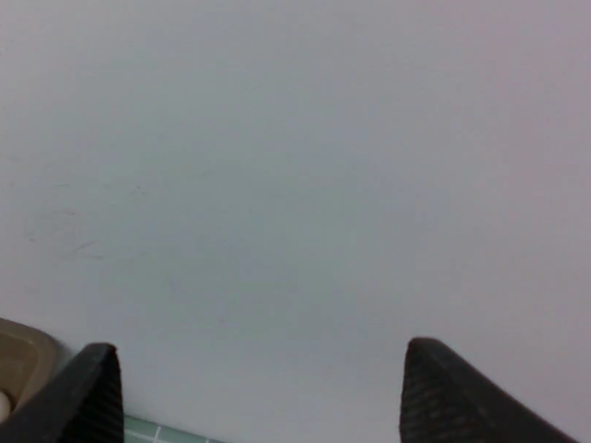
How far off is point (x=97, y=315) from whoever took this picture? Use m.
0.516
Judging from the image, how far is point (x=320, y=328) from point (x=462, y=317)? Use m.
0.101
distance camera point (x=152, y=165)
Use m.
0.413
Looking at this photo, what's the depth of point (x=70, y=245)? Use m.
0.466
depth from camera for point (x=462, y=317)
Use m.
0.480
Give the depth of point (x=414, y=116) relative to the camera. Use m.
0.376
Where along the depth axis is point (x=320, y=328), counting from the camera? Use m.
0.500
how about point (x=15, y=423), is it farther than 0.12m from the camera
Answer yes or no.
No
